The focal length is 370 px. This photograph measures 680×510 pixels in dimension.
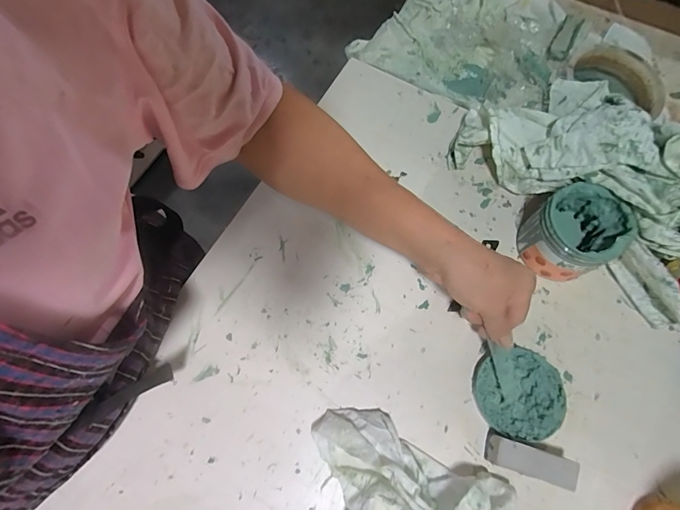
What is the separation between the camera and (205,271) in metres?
0.412

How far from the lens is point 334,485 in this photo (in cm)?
34.0

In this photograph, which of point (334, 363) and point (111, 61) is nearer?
point (111, 61)

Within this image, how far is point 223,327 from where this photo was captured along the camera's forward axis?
0.393 metres

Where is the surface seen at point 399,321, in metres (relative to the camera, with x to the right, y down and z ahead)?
(0.063, 0.071, 0.397)

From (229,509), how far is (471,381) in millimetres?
254

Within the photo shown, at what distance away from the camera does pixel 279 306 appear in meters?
0.401

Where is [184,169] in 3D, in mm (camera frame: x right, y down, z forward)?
(-120, -66, 287)

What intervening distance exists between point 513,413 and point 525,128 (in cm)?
30.3

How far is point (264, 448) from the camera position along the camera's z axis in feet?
1.158

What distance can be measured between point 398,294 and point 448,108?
0.260 m

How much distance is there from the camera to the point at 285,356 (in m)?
0.382

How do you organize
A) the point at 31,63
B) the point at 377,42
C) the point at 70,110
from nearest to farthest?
the point at 31,63 → the point at 70,110 → the point at 377,42

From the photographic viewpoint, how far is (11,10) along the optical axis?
0.153m

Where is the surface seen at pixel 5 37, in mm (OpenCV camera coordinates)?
(-136, -89, 152)

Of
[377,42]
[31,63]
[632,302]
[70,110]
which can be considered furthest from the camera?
[377,42]

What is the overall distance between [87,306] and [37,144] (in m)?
0.089

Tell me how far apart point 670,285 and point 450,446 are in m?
0.261

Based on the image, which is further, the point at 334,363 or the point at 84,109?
the point at 334,363

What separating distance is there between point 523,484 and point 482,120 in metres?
0.382

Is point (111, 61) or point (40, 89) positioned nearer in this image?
point (40, 89)

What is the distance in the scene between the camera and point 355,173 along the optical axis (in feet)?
1.015

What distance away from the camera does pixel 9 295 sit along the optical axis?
0.172 meters
